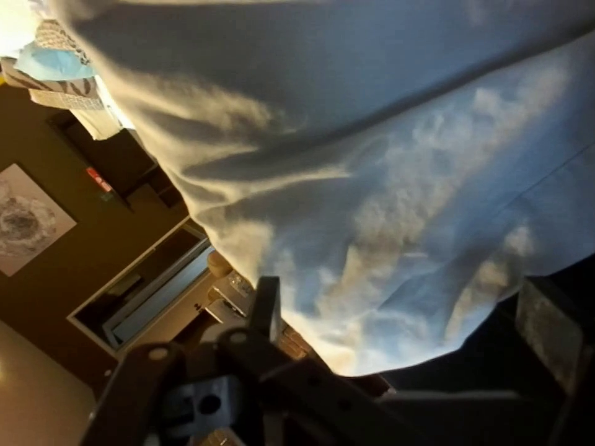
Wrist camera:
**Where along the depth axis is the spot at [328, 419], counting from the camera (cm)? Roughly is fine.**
Around 8 cm.

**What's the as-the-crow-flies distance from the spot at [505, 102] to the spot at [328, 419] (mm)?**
Around 120 mm.

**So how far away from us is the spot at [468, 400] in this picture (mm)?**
Around 91 mm.

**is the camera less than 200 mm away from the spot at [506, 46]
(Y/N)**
Y.

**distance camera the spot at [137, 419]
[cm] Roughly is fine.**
Around 9 cm.

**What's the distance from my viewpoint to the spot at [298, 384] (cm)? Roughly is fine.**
Around 9 cm.

